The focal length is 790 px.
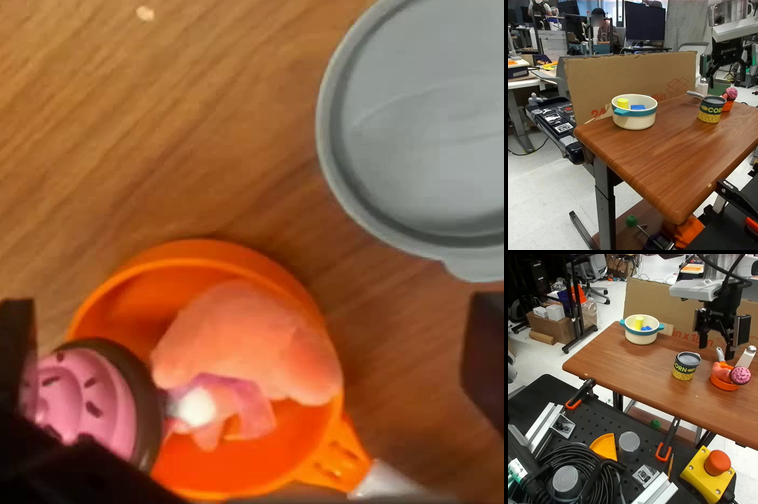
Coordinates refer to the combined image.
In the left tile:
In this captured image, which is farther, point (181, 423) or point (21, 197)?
point (21, 197)

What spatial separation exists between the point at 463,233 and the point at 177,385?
0.085 m

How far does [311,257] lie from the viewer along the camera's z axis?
261 mm

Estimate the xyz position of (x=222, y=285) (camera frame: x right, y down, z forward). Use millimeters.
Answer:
(-9, 10, 233)

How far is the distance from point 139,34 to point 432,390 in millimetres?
150

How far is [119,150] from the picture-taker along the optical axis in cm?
25.5

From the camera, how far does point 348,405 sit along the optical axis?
28.1 cm

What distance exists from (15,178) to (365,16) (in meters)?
0.141

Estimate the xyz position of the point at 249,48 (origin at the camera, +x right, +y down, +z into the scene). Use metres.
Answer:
(-0.001, -0.061, 0.238)

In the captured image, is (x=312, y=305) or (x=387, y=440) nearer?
(x=312, y=305)

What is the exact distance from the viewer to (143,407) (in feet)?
0.741

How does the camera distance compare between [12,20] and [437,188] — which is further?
[12,20]

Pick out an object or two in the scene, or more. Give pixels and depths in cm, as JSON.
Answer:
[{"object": "pink ball", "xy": [87, 399], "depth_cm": 21.7}, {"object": "salmon-red plush", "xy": [249, 336], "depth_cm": 22.5}]

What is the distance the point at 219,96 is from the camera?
0.245 metres

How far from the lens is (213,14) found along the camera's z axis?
235mm

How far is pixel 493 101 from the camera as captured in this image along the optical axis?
18.3 centimetres

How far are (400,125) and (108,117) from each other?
10.3 centimetres

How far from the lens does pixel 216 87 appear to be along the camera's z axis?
0.800 ft
